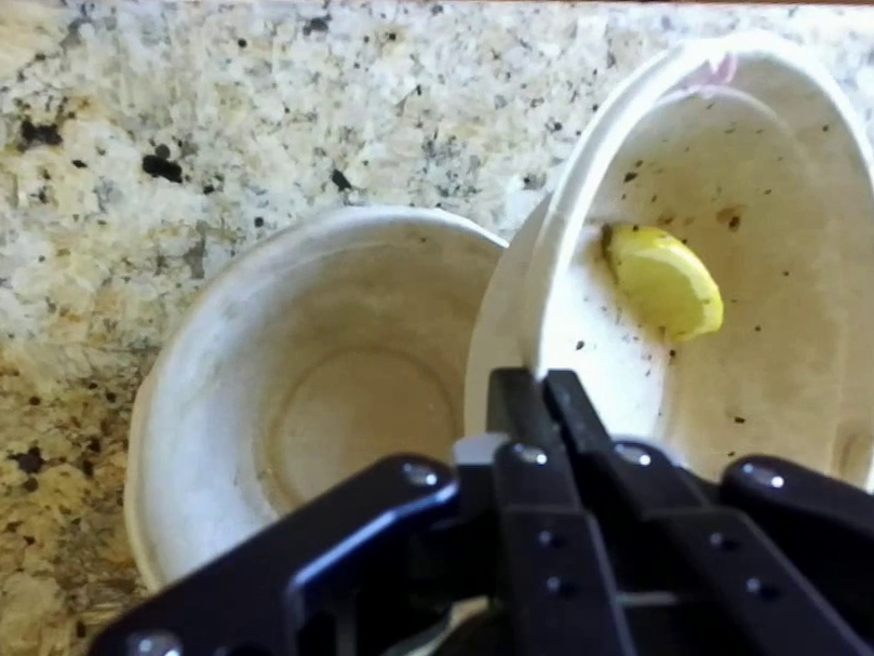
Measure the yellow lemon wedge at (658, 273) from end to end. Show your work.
Physical size ≈ 4.3 cm
Edge pixels: (622, 225), (703, 333)
Apparent size = √((703 - 622)² + (333 - 225)²) = 135 px
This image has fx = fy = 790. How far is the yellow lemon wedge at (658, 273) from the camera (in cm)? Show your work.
Distance = focal length · physical size / apparent size = 790 · 4.3 / 135 = 25.2 cm
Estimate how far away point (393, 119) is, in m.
0.362
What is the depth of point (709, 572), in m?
0.094
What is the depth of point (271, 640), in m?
0.088
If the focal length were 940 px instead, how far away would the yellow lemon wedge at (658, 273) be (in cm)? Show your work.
Distance = focal length · physical size / apparent size = 940 · 4.3 / 135 = 29.9 cm
